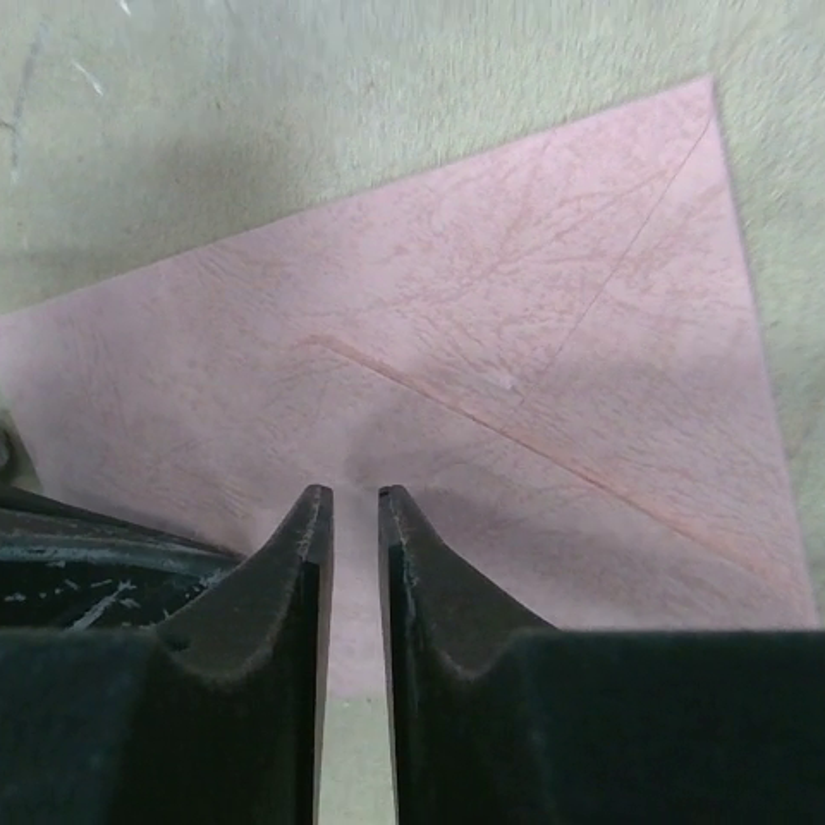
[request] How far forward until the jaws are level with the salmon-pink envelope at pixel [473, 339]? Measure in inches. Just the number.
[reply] 1.2
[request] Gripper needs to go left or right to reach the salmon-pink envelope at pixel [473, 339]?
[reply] right
